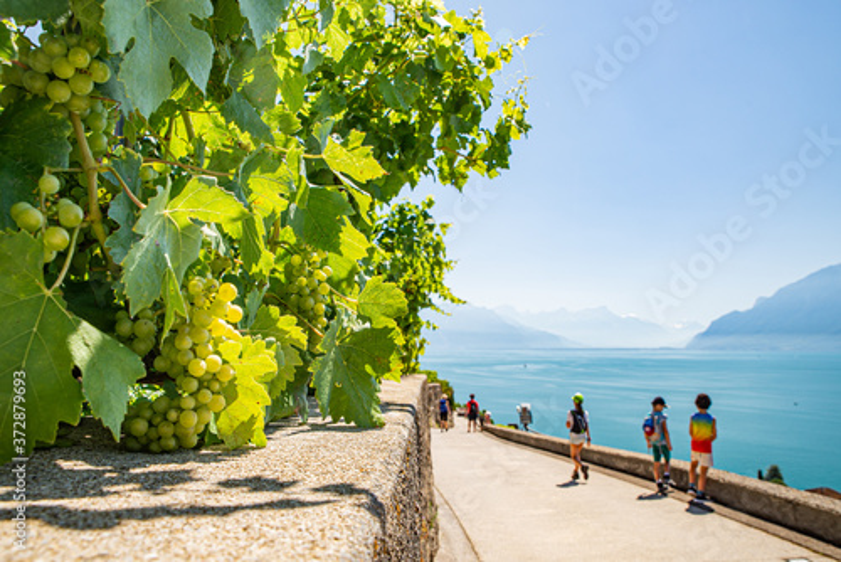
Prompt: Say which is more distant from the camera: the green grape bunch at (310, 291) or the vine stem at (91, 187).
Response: the green grape bunch

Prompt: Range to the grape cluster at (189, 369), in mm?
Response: 647 millimeters

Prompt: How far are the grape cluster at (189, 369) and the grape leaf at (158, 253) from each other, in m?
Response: 0.152 meters

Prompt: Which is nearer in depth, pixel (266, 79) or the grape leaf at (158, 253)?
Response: the grape leaf at (158, 253)

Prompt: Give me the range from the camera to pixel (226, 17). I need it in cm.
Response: 65.7 centimeters

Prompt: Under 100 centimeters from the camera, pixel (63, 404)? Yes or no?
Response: yes

